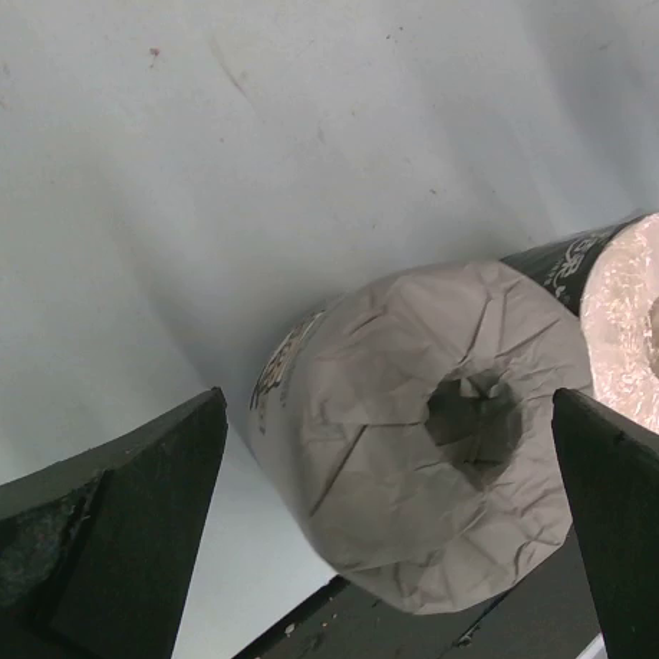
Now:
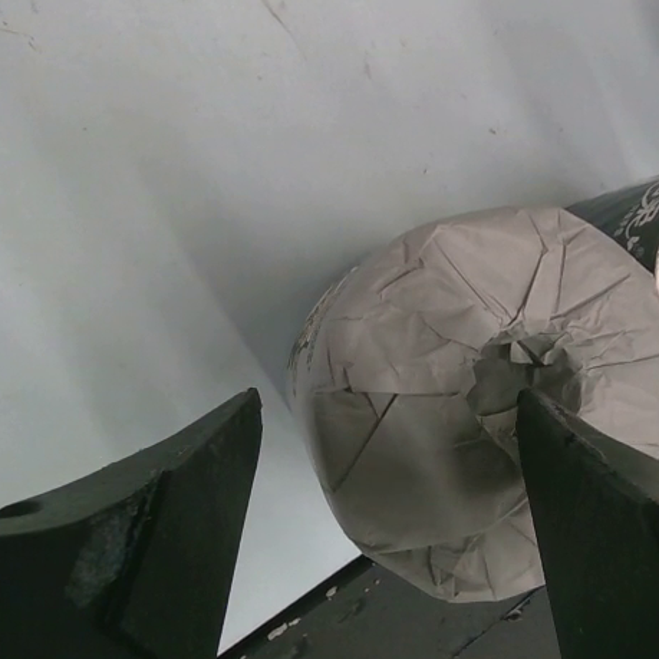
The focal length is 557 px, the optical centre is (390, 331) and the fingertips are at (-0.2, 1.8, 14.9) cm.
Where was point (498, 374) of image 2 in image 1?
[450, 407]
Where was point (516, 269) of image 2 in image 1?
[465, 314]
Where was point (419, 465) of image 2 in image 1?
[387, 489]
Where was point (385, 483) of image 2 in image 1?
[357, 505]
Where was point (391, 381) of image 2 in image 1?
[361, 413]
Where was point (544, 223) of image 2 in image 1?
[488, 275]
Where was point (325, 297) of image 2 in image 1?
[289, 341]
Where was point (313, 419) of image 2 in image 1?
[289, 451]
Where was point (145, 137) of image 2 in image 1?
[109, 190]
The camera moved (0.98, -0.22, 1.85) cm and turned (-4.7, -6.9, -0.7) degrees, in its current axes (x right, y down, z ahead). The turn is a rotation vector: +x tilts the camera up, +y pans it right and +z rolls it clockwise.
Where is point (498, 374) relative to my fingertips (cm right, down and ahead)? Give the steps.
Same point in image 1: (450, 407)
Lens distortion: small, but the shift is too small to rely on once the turn is undone
Depth: about 15.9 cm
Right of the camera = (x - centre x) * depth / focal length = (498 - 390) * 15.9 / 557 = 3.1 cm
Down from the camera = (y - centre y) * depth / focal length = (374 - 331) * 15.9 / 557 = 1.2 cm
From the fingertips = (right, down, depth) - fingertips = (3.1, 1.2, 15.9) - (-0.2, 1.8, 14.9) = (3.3, -0.6, 1.0) cm
Is that point where the fingertips would close? maybe
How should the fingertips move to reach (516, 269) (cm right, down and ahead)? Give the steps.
Same point in image 1: (465, 314)
Lens distortion: small
Corrected for the turn = (465, 314) rotated by (4.7, 6.9, 0.7) degrees = (536, 268)
Shift in x = 536 - 516 = 20 px
Pixels from centre = 536 - 390 = 146 px
Depth = (focal length * move right - pixels from centre * move ahead) / shift = (557 * 0.98 - 146 * 1.85) / 20 = (545.86 - 270.1) / 20 = 275.76 / 20 = 13.8 cm
Right of the camera = (x - centre x) * depth / focal length = (516 - 390) * 13.8 / 557 = 3.1 cm
Down from the camera = (y - centre y) * depth / focal length = (269 - 331) * 13.8 / 557 = -1.5 cm
From the fingertips = (right, down, depth) - fingertips = (3.1, -1.5, 13.8) - (-0.2, 1.8, 14.9) = (3.3, -3.3, -1.1) cm
Is that point where the fingertips would close? no
